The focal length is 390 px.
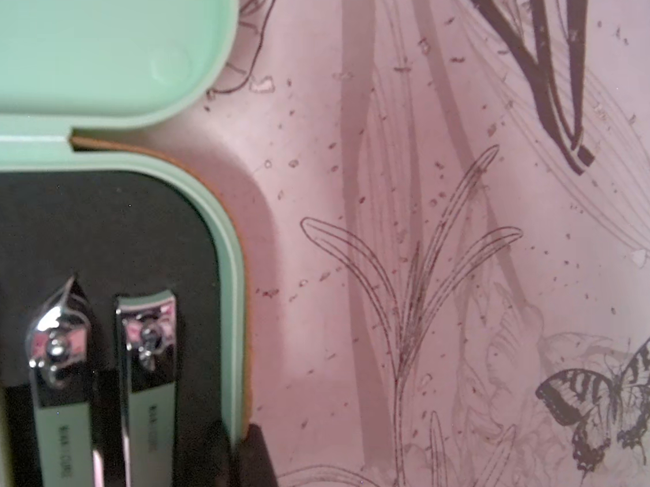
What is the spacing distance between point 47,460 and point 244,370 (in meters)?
0.046

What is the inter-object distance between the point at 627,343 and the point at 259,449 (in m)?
0.185

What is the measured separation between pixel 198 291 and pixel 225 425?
1.26 inches

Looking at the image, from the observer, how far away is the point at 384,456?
0.465 ft

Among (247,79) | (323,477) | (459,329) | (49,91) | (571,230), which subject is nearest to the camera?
(49,91)

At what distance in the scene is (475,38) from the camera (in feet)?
0.427

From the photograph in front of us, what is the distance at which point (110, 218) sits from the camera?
0.070 meters

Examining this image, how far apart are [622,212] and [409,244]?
10.5cm

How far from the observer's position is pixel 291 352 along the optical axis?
115mm

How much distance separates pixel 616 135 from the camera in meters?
0.175

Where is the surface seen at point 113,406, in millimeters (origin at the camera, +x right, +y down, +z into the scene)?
(-47, 34, 79)

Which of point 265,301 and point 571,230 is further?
point 571,230

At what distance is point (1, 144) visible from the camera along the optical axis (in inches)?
2.18

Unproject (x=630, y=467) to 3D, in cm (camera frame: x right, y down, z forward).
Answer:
(13.6, 9.7, 22.6)

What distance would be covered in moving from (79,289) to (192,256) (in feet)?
0.080

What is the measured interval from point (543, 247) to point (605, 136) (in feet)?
0.151

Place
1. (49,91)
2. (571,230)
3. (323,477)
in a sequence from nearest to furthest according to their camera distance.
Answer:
1. (49,91)
2. (323,477)
3. (571,230)

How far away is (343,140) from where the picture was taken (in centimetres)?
11.1

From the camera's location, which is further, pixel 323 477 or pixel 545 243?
pixel 545 243

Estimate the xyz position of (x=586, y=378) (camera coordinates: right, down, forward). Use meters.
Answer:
(0.104, 0.052, 0.195)

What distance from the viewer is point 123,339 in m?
0.075

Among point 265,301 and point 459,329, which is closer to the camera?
point 265,301

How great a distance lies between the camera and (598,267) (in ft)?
0.606
